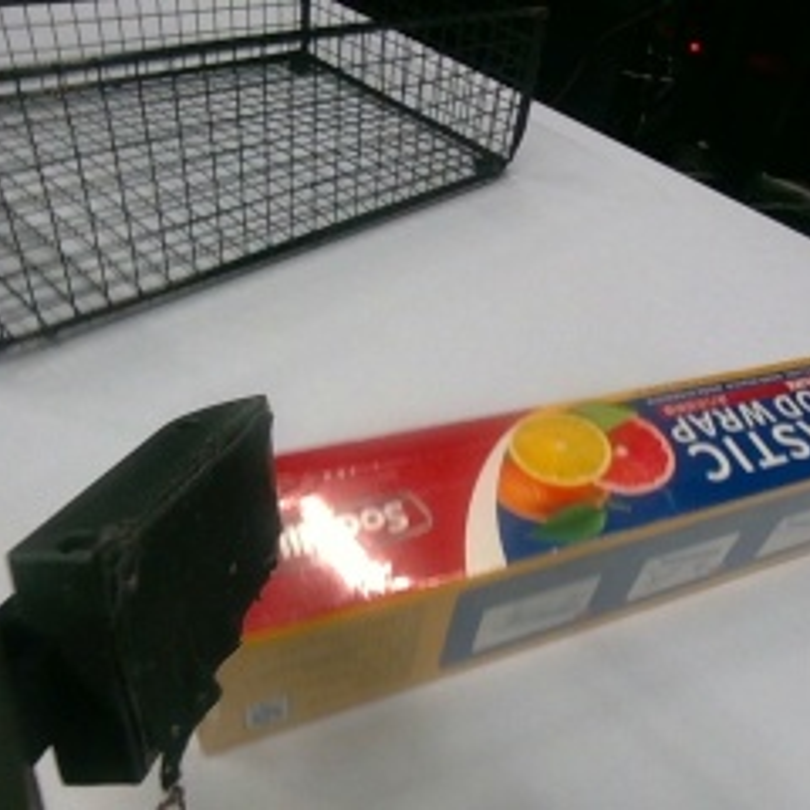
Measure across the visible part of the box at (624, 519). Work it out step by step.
Physical span: about 6.7 cm
Opposite edges: (584, 403), (652, 601)
Span in pixels = sqrt((652 - 584)^2 + (601 - 403)^2) = 209 px
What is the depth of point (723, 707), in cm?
22.2
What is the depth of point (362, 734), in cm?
19.6
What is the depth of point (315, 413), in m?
0.28
